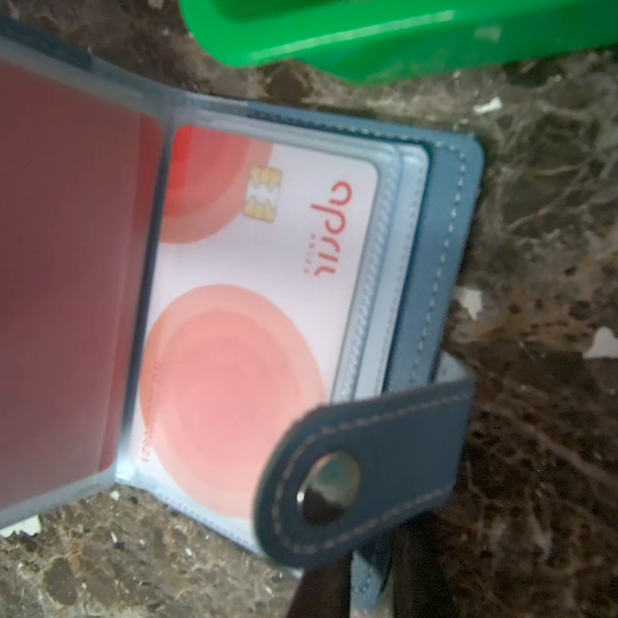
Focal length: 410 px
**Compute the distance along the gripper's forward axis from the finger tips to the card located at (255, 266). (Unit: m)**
0.022 m

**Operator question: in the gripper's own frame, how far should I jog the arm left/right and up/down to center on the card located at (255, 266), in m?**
left 0.026 m / up 0.050 m

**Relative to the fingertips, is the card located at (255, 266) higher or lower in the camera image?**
higher

